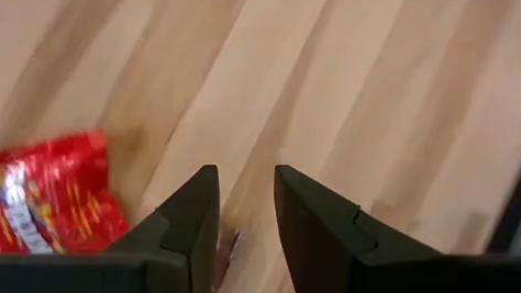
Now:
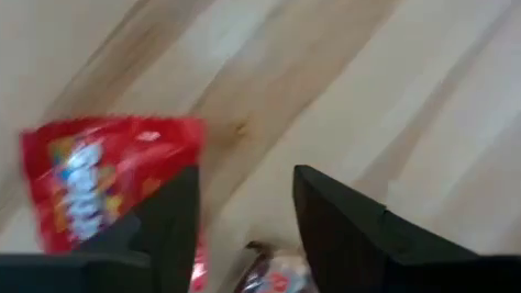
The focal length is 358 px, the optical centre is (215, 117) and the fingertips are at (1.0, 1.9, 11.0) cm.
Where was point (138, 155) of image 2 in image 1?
[55, 167]
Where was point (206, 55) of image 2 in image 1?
[101, 76]
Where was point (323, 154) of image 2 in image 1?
[215, 139]
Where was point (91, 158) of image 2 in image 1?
[19, 175]
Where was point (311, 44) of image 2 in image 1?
[182, 52]
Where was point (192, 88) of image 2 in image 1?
[95, 104]
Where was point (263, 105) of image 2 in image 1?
[154, 109]
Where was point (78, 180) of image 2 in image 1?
[12, 195]
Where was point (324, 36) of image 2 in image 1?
[190, 44]
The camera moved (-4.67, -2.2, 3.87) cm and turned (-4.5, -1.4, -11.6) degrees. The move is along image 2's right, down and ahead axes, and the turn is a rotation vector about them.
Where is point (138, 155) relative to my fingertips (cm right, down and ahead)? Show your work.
In image 1: (55, 167)
Lens distortion: small
Corrected for the turn = (55, 167) rotated by (4.5, 1.4, 11.6) degrees = (62, 107)
Parallax in x = 62 − 138 = -76 px
Pixels from centre = 62 − 215 = -153 px
Depth = (focal length × move right − pixels from centre × move ahead) / parallax = (358 × (-4.67) − (-153) × 3.87) / (-76) = (-1671.86 − (-592.11)) / (-76) = -1079.75 / (-76) = 14.2 cm
Right of the camera = (x − centre x) × depth / focal length = (138 − 215) × 14.2 / 358 = -3.1 cm
Down from the camera = (y − centre y) × depth / focal length = (155 − 117) × 14.2 / 358 = 1.5 cm
From the fingertips = (right, down, depth) − fingertips = (-3.1, 1.5, 14.2) − (1.0, 1.9, 11.0) = (-4.1, -0.4, 3.2) cm
Would closing now pinch that exact spot? no
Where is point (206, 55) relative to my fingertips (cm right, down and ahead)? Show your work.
In image 1: (101, 76)
Lens distortion: small
Corrected for the turn = (101, 76) rotated by (4.5, 1.4, 11.6) degrees = (122, 26)
Parallax in x = 122 − 206 = -84 px
Pixels from centre = 122 − 215 = -93 px
Depth = (focal length × move right − pixels from centre × move ahead) / parallax = (358 × (-4.67) − (-93) × 3.87) / (-84) = (-1671.86 − (-359.91)) / (-84) = -1311.95 / (-84) = 15.6 cm
Right of the camera = (x − centre x) × depth / focal length = (206 − 215) × 15.6 / 358 = -0.4 cm
Down from the camera = (y − centre y) × depth / focal length = (55 − 117) × 15.6 / 358 = -2.7 cm
From the fingertips = (right, down, depth) − fingertips = (-0.4, -2.7, 15.6) − (1.0, 1.9, 11.0) = (-1.4, -4.6, 4.6) cm
Would closing now pinch that exact spot? no
